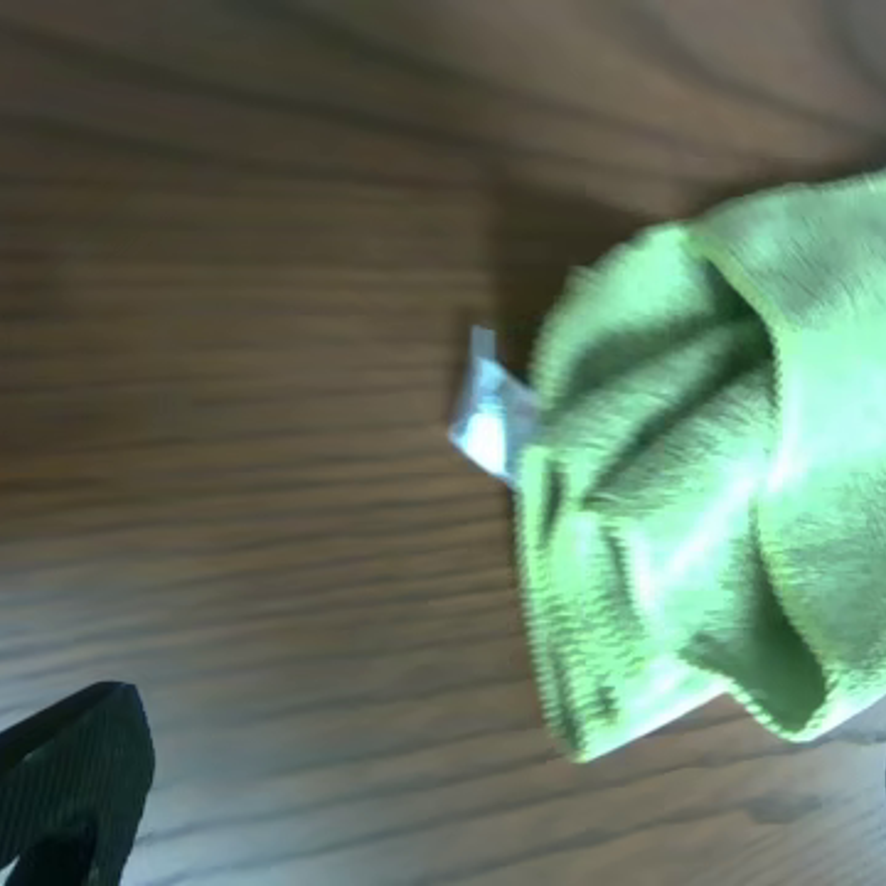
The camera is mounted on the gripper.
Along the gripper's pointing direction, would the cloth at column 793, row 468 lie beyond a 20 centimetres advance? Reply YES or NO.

NO

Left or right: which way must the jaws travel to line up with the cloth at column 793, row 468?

right

